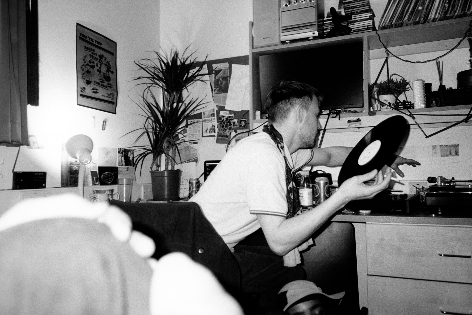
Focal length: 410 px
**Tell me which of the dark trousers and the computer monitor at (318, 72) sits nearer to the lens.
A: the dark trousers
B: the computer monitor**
A

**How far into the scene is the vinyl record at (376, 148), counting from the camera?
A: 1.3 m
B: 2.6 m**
A

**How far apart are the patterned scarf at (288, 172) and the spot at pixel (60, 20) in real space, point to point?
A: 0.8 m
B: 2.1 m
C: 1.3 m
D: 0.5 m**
C

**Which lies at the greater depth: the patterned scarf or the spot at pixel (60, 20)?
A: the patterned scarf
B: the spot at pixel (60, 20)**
B

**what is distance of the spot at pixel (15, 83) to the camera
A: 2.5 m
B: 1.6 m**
B

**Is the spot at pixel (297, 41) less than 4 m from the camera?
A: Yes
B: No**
A

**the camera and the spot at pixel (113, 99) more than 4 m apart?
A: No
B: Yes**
A

